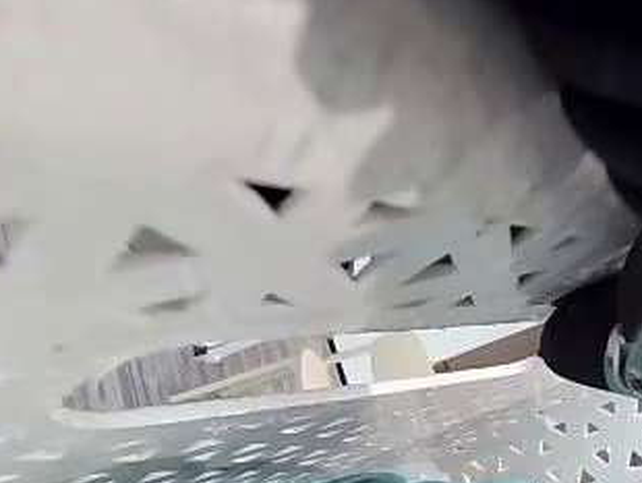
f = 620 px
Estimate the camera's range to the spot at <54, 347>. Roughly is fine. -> The spot at <54, 347> is at a depth of 7 centimeters.
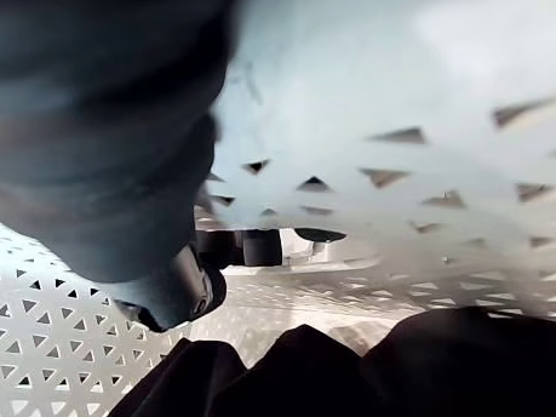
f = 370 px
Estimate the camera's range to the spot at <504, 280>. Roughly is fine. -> The spot at <504, 280> is at a depth of 10 centimeters.
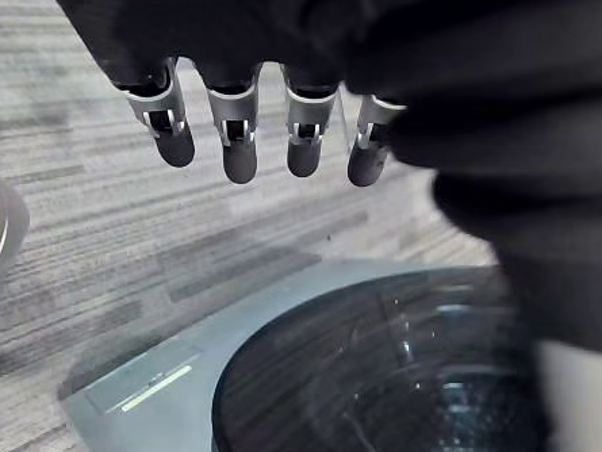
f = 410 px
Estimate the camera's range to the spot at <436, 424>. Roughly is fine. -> The spot at <436, 424> is at a depth of 22 centimeters.
